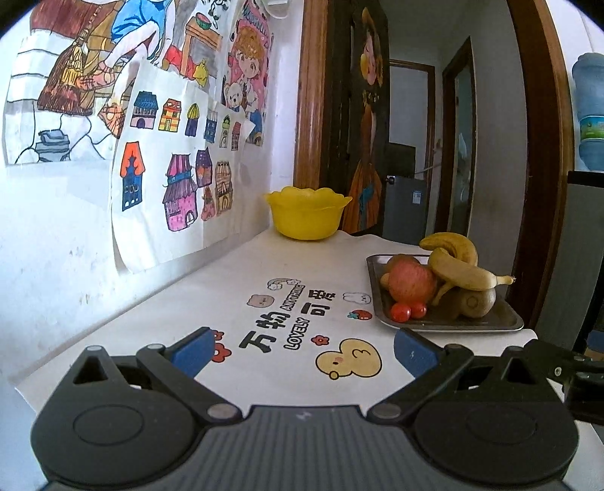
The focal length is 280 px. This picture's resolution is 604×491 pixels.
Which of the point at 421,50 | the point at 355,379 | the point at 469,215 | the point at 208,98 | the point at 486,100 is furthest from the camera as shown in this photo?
the point at 421,50

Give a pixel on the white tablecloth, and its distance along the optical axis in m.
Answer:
(241, 279), 0.423 m

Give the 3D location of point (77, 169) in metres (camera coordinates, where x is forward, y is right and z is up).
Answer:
(0.193, -0.220, 0.090)

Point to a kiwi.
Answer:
(473, 302)

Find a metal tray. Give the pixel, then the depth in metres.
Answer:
[502,324], 0.292 metres

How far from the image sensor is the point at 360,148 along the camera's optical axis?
1179mm

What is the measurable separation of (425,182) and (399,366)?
6.858 feet

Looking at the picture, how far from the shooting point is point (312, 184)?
795 mm

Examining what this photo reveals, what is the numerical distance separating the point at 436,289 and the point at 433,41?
2967 millimetres

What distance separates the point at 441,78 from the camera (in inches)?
82.23

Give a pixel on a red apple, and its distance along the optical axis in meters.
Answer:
[411,281], 0.341 meters

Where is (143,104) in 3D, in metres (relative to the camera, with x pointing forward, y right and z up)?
(0.256, -0.195, 0.190)

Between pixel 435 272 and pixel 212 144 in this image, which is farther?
pixel 212 144

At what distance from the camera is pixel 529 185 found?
0.83m

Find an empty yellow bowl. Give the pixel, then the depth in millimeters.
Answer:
(305,213), 626 millimeters

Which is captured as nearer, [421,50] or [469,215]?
[469,215]

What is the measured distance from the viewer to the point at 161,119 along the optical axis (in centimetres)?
29.7

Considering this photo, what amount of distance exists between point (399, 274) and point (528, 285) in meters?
0.88

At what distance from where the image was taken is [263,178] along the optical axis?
2.438ft

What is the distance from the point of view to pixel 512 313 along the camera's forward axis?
299 millimetres

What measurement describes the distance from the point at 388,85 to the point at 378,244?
1389 mm

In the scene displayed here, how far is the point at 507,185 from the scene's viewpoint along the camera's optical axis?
111.3 cm
